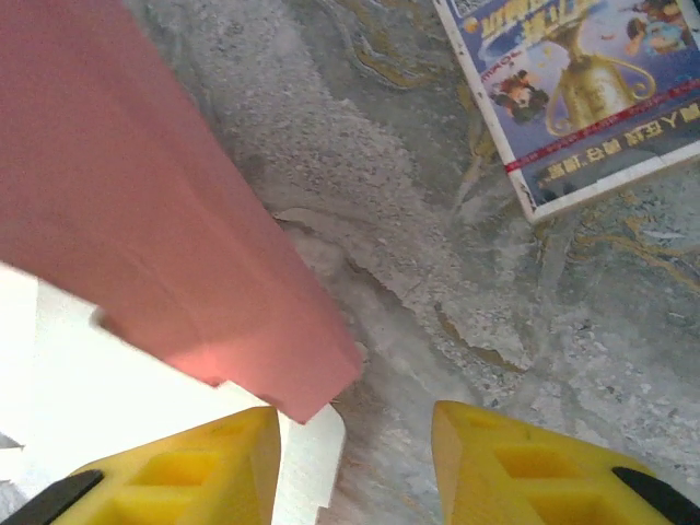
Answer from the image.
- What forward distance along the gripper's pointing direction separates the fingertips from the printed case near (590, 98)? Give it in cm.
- 6.4 cm
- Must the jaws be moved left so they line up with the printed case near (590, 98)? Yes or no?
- no
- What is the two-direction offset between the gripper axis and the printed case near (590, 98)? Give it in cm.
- right: 6.9 cm and up: 6.2 cm
